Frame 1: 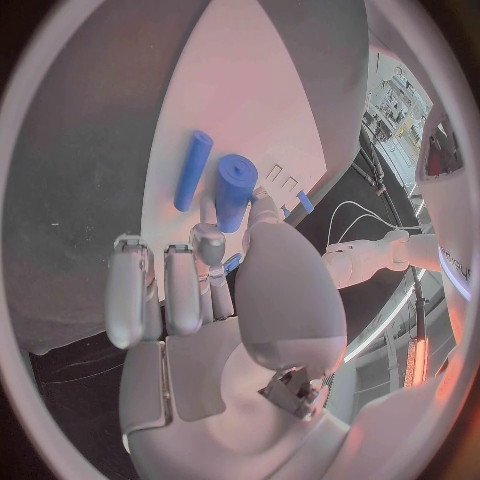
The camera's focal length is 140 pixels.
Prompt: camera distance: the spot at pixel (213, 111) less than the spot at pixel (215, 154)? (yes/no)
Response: Yes

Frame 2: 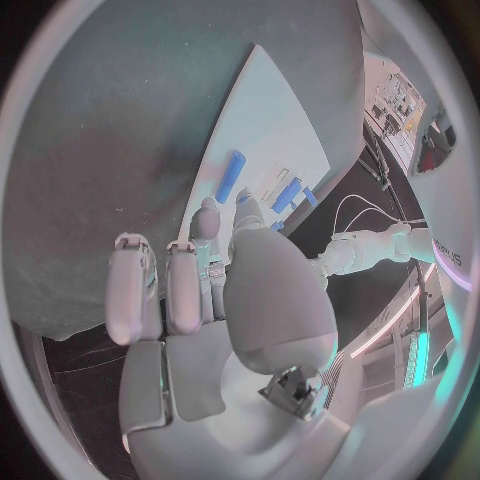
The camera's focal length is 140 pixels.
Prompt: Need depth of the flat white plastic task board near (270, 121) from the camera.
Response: Roughly 119 mm

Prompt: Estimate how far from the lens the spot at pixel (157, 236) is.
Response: Roughly 160 mm

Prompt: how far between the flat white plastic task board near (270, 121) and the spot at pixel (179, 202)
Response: Roughly 123 mm

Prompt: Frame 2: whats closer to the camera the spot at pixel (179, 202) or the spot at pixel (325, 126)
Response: The spot at pixel (179, 202)

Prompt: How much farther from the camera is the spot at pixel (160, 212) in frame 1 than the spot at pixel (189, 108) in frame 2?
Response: 32 mm

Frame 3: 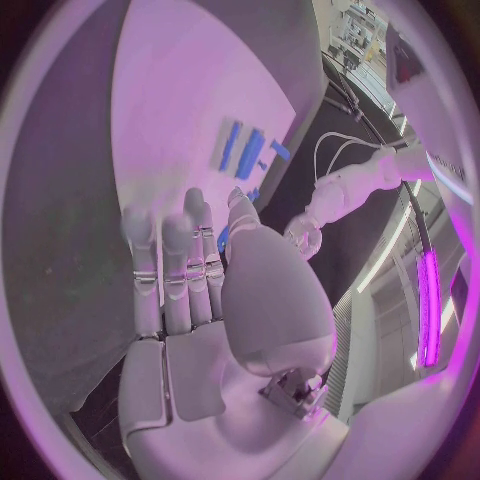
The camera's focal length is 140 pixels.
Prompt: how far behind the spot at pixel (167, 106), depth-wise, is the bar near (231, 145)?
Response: Roughly 77 mm

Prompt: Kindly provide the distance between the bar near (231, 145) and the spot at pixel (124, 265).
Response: Roughly 174 mm

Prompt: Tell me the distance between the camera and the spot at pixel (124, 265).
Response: Roughly 128 mm

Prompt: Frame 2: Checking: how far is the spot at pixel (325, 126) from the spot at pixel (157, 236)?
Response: Roughly 302 mm

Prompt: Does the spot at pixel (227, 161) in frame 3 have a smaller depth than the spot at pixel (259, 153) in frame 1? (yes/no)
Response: No

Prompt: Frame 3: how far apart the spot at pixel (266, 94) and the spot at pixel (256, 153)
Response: Roughly 77 mm

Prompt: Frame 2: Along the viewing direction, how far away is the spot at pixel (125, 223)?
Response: Roughly 113 mm

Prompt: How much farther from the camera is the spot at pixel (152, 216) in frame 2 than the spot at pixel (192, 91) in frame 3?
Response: 52 mm

